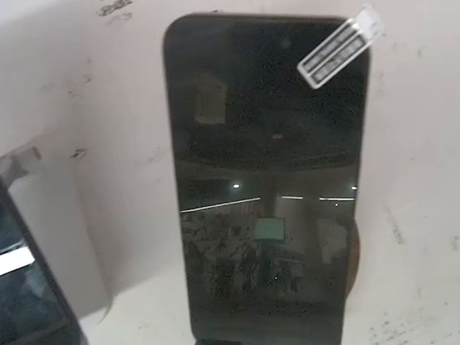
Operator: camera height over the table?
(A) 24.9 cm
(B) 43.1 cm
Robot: A
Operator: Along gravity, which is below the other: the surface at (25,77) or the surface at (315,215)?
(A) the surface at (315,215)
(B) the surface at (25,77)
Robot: B
